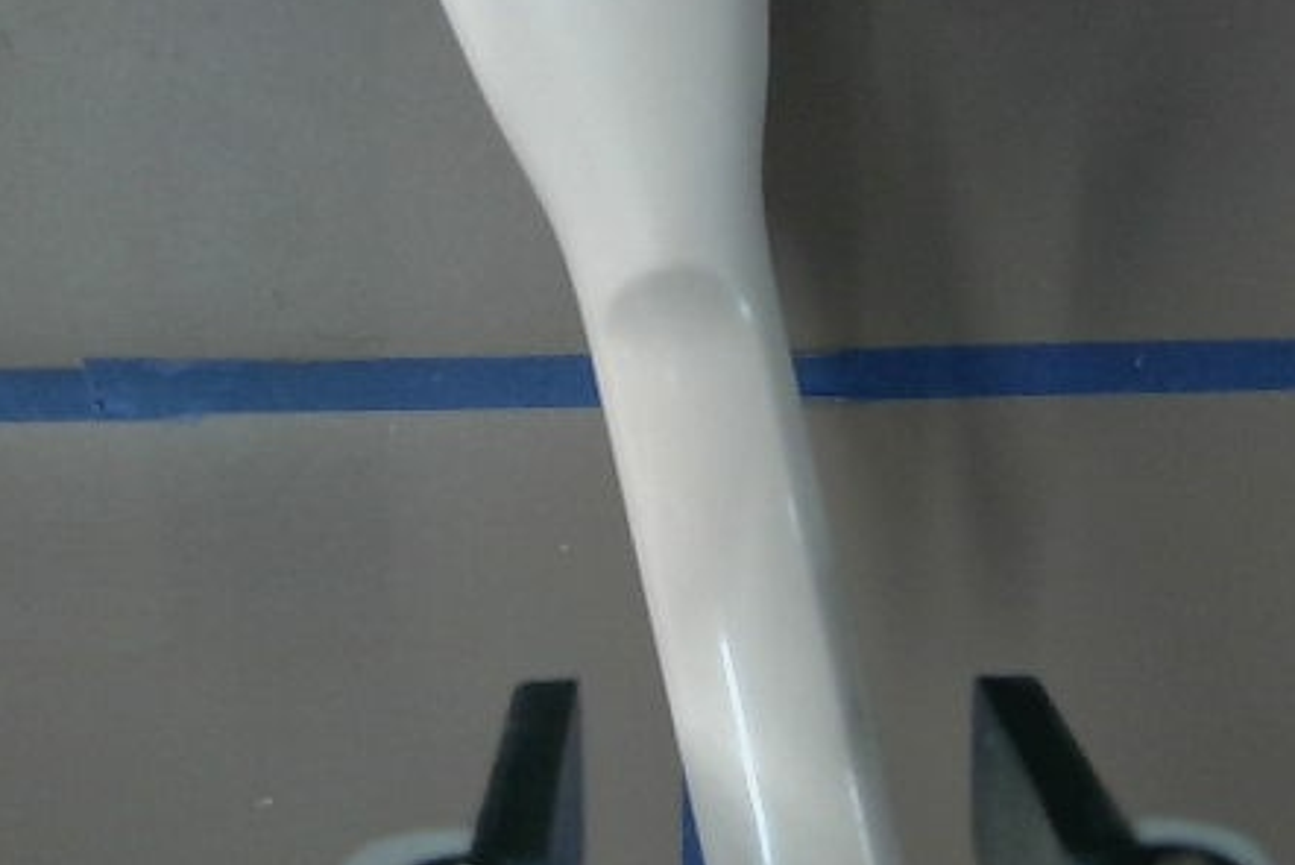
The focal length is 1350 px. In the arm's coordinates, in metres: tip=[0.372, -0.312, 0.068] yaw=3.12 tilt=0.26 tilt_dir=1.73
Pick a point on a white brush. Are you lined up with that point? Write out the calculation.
White brush: at (584, 1)
Spot straight below the gripper: (778, 757)
Gap right in the picture ≈ -0.020 m
Gap up in the picture ≈ 0.088 m
Picture right, in the arm's axes = (cos(yaw), sin(yaw)) = (cos(3.12), sin(3.12)) = (-1.000, 0.022)
Picture up, in the arm's axes = (-sin(yaw), cos(yaw)) = (-0.022, -1.000)
Move = gap right · picture right + gap up · picture up = -0.020 · (-1.000, 0.022) + 0.088 · (-0.022, -1.000) = (0.018, -0.088) m
Goal = tip + move = (0.372, -0.312) + (0.018, -0.088) = (0.390, -0.400) m
Length of the move = √(0.018² + (-0.088)²) = 0.090 m
Lined up (within 0.02 m)? 0.090 ≥ 0.02, so no
